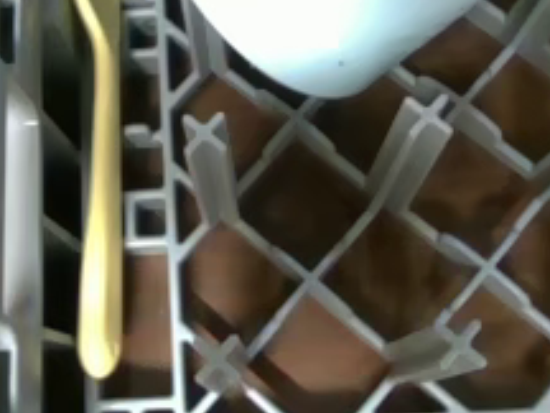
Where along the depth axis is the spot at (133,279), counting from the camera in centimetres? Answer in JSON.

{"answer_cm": 27.7}

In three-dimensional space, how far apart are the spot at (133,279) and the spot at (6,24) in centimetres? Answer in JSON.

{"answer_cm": 9.9}

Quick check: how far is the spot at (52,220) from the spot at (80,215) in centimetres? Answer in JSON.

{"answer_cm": 2.1}

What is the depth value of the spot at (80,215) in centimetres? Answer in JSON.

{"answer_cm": 27.1}

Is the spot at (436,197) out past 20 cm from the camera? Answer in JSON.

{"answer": true}

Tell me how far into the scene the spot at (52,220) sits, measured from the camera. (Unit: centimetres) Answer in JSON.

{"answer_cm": 25.0}

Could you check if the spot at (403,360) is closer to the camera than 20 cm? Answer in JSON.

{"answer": false}

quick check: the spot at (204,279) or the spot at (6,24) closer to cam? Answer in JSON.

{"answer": "spot at (6,24)"}

